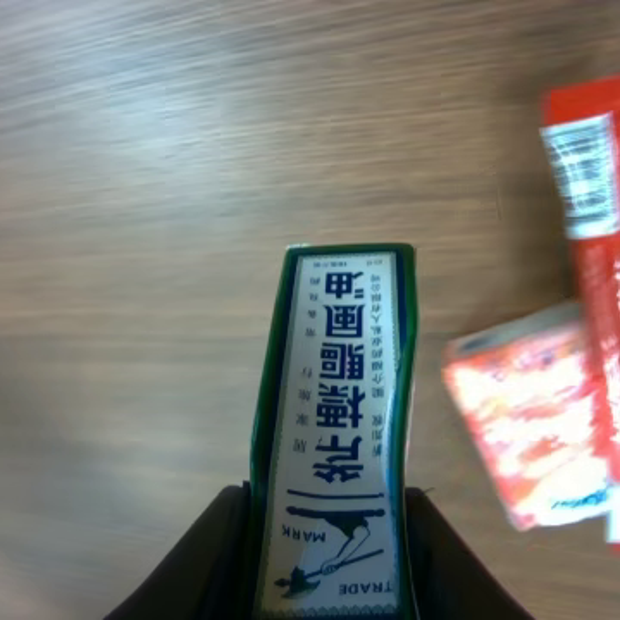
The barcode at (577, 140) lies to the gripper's right.
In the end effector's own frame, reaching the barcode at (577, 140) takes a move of 7 cm to the right, 5 cm up and 9 cm forward.
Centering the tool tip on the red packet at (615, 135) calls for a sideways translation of 8 cm to the right.
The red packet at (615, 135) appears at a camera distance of 16 cm.
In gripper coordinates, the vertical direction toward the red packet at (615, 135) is up.
